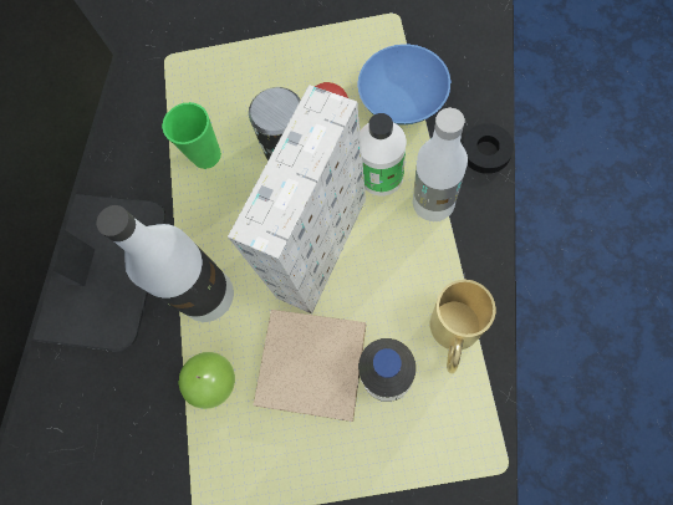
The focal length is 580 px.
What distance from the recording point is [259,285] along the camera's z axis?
0.816m

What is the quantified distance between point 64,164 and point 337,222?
0.350 meters

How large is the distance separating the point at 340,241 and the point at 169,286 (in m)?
0.246

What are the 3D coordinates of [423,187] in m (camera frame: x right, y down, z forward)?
(0.109, -0.082, 0.729)

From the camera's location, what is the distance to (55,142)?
70.2cm

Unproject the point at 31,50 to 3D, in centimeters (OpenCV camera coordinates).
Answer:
(-34.0, -22.5, 63.8)

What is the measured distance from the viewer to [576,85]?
5.951 feet

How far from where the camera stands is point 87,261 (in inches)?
32.54

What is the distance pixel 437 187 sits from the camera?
0.709 meters

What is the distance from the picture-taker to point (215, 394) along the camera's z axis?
0.724m

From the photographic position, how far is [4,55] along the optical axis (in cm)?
59.7

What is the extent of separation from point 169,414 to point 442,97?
58.2 centimetres

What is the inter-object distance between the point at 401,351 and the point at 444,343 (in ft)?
0.348

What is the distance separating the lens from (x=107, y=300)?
81.8cm

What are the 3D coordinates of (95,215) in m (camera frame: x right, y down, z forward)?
(-0.356, -0.054, 0.858)

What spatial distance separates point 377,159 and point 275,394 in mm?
324

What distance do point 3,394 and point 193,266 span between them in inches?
10.28

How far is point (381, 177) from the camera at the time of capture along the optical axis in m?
0.779
